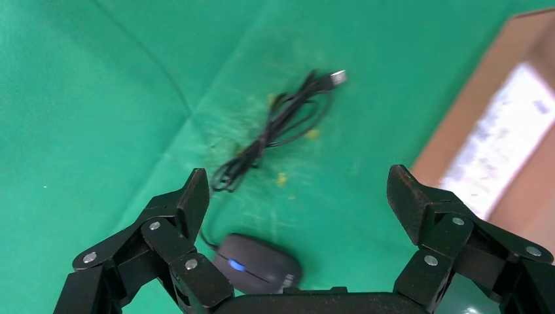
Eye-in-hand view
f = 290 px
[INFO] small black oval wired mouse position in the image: (258, 263)
